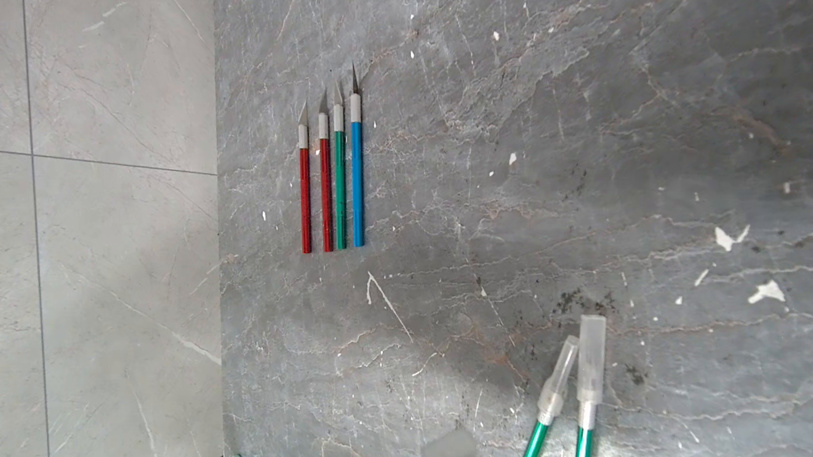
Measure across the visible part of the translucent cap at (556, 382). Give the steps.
True span ≈ 4.9 cm
Edges: (544, 424), (570, 335)
Span in pixels = √((570 - 544)² + (424 - 335)²) = 93 px
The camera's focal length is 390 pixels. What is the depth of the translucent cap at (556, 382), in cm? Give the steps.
Distance from the camera = focal length × true span / span in pixels = 390 × 4.9 / 93 = 20.5 cm
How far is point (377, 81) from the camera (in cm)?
30.3
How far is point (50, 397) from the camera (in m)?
0.491
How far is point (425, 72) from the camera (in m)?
0.270
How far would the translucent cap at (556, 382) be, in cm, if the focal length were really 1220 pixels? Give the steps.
Distance from the camera = focal length × true span / span in pixels = 1220 × 4.9 / 93 = 64.3 cm
